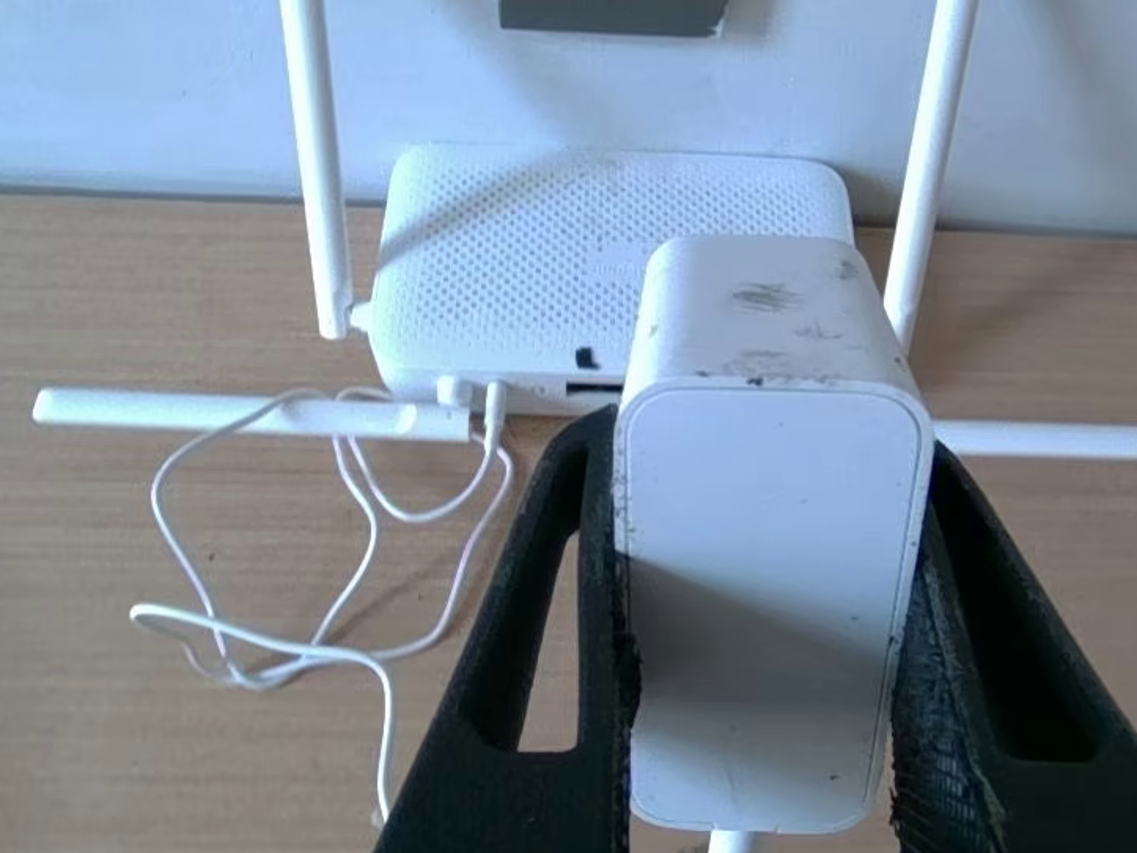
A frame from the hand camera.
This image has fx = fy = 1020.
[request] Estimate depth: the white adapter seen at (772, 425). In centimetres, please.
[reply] 9.8 cm
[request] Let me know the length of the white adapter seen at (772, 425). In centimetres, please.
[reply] 7.3 cm
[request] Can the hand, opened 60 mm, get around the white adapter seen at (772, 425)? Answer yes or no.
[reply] yes
